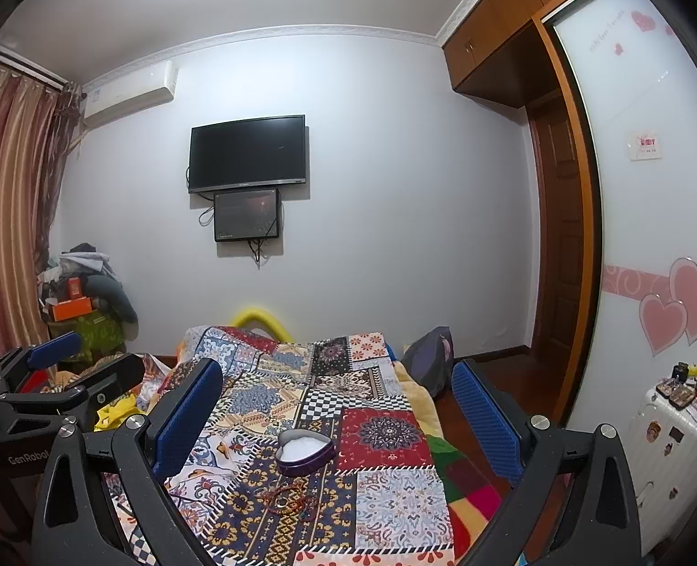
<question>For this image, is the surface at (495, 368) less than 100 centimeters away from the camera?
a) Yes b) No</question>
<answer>b) No</answer>
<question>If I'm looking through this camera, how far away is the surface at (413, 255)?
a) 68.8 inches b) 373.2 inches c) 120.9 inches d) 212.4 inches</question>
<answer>a) 68.8 inches</answer>
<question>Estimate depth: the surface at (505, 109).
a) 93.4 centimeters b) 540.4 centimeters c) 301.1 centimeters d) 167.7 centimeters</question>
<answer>d) 167.7 centimeters</answer>
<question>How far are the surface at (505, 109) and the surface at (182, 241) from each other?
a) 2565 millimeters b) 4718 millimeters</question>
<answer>a) 2565 millimeters</answer>
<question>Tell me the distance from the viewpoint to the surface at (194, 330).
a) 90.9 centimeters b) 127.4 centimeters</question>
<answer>a) 90.9 centimeters</answer>
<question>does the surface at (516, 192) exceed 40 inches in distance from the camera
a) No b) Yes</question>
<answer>b) Yes</answer>
